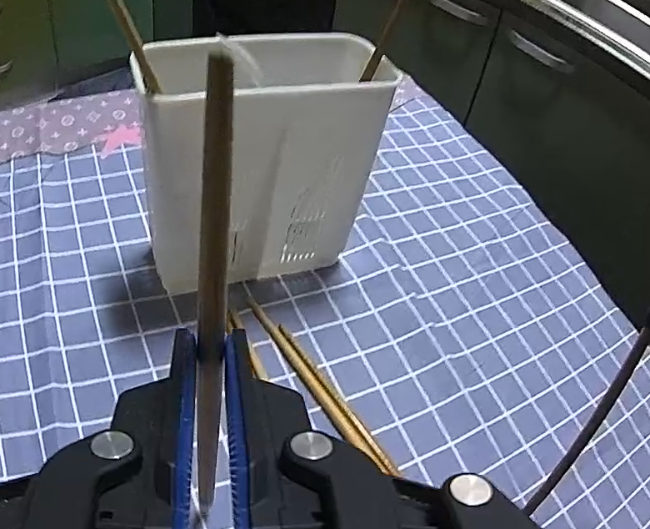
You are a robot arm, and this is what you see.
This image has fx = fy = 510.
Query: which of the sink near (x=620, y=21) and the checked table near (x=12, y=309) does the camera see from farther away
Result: The sink.
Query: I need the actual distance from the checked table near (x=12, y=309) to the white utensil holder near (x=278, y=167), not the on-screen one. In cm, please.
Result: 20.6 cm.
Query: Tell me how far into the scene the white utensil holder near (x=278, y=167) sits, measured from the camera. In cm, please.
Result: 28.4 cm.
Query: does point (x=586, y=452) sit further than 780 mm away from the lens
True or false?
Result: False.
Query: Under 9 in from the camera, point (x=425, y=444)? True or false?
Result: False.
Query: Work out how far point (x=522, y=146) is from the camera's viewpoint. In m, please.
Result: 0.906 m.
